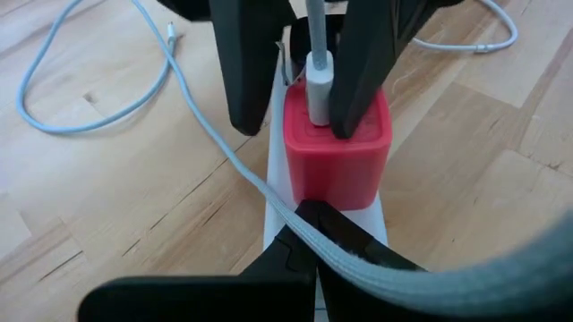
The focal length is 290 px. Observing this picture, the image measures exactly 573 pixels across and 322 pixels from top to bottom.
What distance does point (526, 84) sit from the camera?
0.615 feet

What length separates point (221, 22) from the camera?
0.101m

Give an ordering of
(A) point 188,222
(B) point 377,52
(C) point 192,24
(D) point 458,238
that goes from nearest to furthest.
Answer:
(B) point 377,52
(D) point 458,238
(A) point 188,222
(C) point 192,24

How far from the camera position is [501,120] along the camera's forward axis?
17.5 cm

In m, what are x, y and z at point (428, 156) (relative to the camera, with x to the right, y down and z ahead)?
(0.081, -0.004, 0.167)

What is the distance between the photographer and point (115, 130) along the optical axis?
0.207m

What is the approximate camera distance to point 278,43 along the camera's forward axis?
0.120 m

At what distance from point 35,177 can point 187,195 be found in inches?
4.35

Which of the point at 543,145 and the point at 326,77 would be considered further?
the point at 543,145

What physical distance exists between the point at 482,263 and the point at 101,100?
271 mm

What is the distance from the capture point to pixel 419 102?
0.189 meters

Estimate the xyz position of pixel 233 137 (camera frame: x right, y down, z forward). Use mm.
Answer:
(-36, -17, 191)

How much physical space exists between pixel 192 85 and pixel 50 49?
16.7 cm

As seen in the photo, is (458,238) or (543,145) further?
(543,145)

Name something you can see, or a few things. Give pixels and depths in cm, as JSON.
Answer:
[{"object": "white USB plug", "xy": [319, 85], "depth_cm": 8.4}, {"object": "red charger block", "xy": [338, 147], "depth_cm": 8.9}]

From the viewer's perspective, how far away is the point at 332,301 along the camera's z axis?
78mm

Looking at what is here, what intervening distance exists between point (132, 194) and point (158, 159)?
0.087ft

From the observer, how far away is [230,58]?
9.9cm
